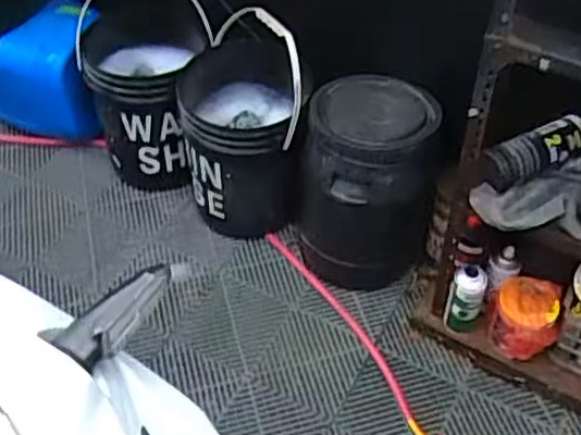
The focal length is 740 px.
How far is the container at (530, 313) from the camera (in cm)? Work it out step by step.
Edges: (525, 276), (525, 360)
Actual span ≈ 17.2 cm
Span in pixels = 360 - 276 = 84 px
Distance from the camera = focal length · actual span / span in pixels = 740 · 17.2 / 84 = 151.5 cm
